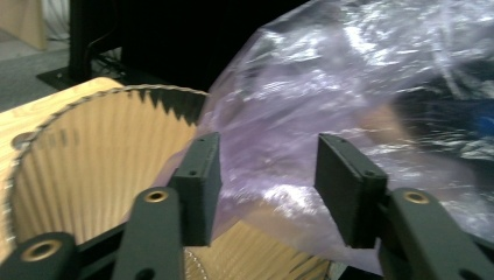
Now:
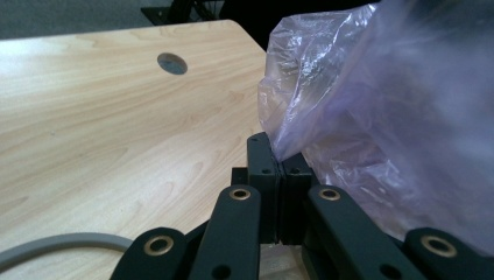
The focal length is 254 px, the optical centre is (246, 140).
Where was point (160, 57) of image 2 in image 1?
[16, 140]
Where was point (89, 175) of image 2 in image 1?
out of view
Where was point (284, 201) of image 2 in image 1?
on the gripper
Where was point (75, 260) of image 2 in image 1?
out of view
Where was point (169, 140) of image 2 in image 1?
hidden
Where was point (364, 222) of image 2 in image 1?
on the gripper
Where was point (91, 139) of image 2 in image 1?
out of view
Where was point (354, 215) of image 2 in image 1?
on the gripper
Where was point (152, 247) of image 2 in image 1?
on the gripper
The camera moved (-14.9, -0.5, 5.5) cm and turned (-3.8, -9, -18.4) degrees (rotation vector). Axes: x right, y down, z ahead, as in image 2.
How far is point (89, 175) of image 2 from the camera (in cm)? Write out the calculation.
In image 1: out of view, so can't triangulate
Estimated depth: about 25.5 cm
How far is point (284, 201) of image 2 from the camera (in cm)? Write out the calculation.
In image 1: it moves with the camera, so can't triangulate
Estimated depth: about 8.1 cm
